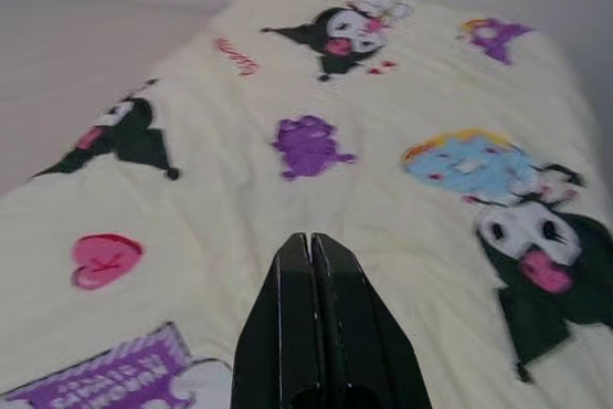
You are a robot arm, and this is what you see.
the cartoon-print quilt at (411, 130) / the pink heart at (104, 255) distance = 39.3 cm.
the pink heart at (104, 255) real width = 5.9 cm.
farther from camera (the cartoon-print quilt at (411, 130) vs the pink heart at (104, 255)) = The cartoon-print quilt.
